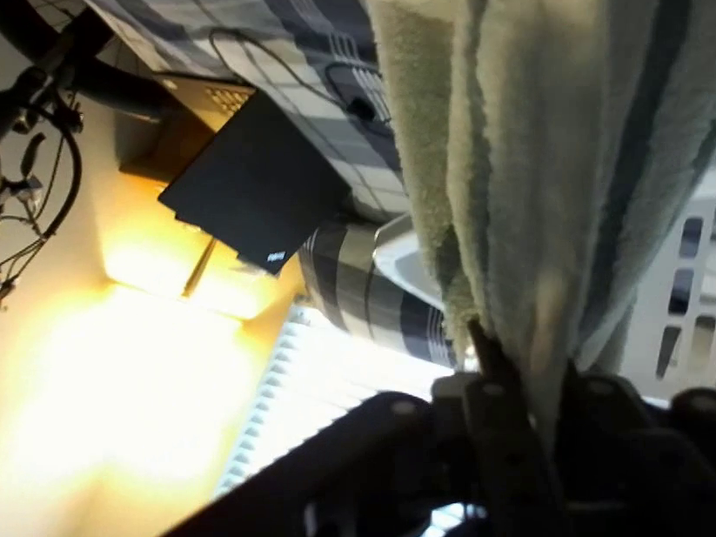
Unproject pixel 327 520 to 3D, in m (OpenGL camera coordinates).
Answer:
(-0.005, -0.038, -0.096)

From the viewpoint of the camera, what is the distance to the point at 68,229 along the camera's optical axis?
187.0 centimetres

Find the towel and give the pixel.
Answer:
[535, 135]

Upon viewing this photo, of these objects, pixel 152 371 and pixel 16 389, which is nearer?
pixel 16 389

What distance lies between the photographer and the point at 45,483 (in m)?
1.890

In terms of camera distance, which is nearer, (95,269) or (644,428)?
(644,428)

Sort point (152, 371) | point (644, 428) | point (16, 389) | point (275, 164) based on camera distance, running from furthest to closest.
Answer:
point (152, 371) → point (16, 389) → point (275, 164) → point (644, 428)

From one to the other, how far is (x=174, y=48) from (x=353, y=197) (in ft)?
1.481

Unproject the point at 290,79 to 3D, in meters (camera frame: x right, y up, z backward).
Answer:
(-0.089, 0.250, -0.858)

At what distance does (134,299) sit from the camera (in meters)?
2.120

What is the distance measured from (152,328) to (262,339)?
395 millimetres

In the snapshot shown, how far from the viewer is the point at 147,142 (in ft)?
6.716

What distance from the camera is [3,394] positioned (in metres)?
1.746

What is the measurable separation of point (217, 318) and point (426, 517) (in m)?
1.950

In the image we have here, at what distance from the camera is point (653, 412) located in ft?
0.397

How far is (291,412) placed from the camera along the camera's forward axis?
1.859 metres

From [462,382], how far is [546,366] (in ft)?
0.060

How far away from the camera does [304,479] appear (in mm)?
99
